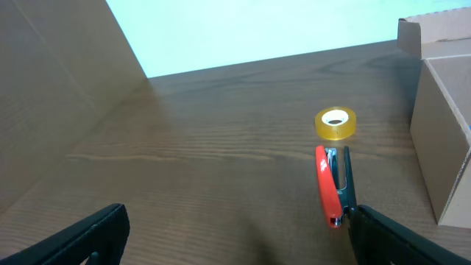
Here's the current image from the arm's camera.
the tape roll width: 5.3 cm
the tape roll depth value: 34.3 cm
